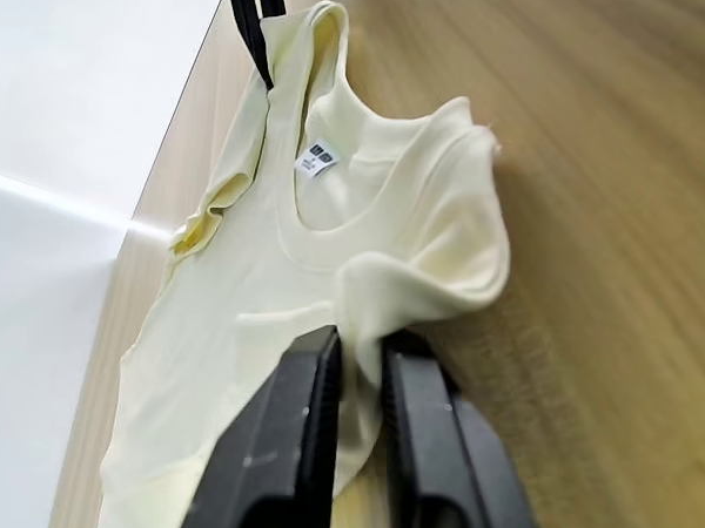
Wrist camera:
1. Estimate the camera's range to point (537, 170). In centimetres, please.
10.2 cm
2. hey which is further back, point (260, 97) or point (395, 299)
Point (260, 97)
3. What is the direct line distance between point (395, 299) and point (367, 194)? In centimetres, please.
6.9 cm
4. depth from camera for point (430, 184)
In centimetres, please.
10.1 cm
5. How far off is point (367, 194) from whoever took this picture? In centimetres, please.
14.1 cm
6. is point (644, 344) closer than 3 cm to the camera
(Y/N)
N
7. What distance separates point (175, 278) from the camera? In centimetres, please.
34.4 cm
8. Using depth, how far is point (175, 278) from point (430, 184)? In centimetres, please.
31.2 cm
